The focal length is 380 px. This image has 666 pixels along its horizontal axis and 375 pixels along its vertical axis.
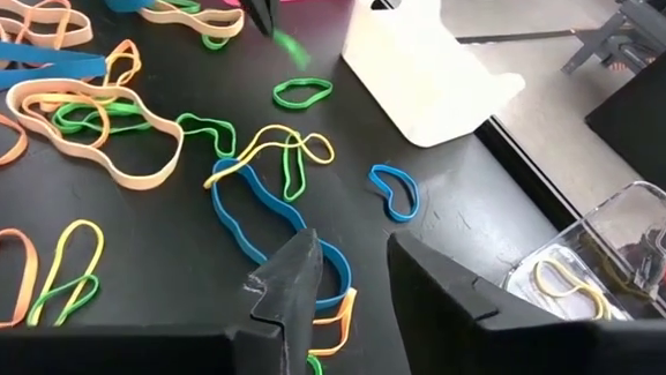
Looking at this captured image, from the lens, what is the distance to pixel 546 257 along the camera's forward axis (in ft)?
1.314

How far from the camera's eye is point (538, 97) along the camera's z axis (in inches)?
93.02

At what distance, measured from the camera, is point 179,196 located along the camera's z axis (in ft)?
1.005

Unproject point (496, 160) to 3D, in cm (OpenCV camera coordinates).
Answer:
(20.4, -3.3, 47.2)

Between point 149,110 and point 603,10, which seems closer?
point 149,110

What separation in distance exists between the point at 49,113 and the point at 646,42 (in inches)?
131.00

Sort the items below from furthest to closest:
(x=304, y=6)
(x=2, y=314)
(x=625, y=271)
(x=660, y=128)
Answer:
(x=660, y=128) → (x=304, y=6) → (x=625, y=271) → (x=2, y=314)

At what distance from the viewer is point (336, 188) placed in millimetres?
364

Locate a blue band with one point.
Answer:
(262, 215)

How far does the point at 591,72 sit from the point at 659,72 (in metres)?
0.851

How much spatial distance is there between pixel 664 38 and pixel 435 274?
120.92 inches

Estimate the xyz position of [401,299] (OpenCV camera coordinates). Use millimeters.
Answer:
(16, 27, 91)

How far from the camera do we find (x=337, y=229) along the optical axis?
0.339m

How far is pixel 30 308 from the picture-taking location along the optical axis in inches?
9.05

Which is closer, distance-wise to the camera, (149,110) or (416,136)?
(149,110)

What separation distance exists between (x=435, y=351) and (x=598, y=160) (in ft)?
8.459

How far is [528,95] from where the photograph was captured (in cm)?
233.0

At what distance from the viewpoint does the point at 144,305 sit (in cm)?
25.4
